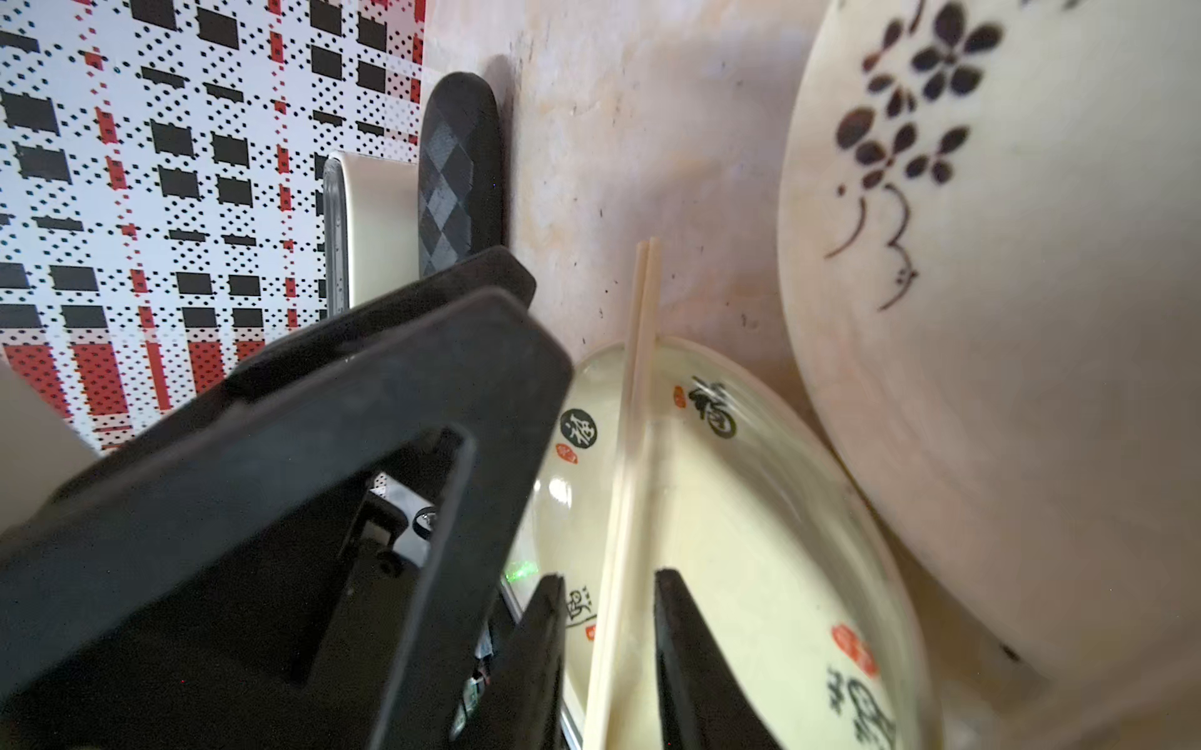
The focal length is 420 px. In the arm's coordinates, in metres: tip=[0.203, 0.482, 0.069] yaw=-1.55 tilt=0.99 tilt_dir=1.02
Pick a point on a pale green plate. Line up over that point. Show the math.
Pale green plate: pixel (747, 520)
Spot straight below the gripper: (731, 555)
Error right in the picture ≈ 0.006 m
Error up in the picture ≈ 0.011 m
Picture right, in the arm's axes = (cos(yaw), sin(yaw)) = (cos(-1.55), sin(-1.55)) = (0.021, -1.000)
Picture up, in the arm's axes = (-sin(yaw), cos(yaw)) = (1.000, 0.021)
Move = error right · picture right + error up · picture up = 0.006 · (0.021, -1.000) + 0.011 · (1.000, 0.021) = (0.011, -0.006) m
New position = tip + move = (0.203, 0.482) + (0.011, -0.006) = (0.214, 0.476) m
Length of the move = √(0.011² + (-0.006)²) = 0.013 m
Lined up before the move (within 0.02 m)? 0.013 < 0.02, so yes
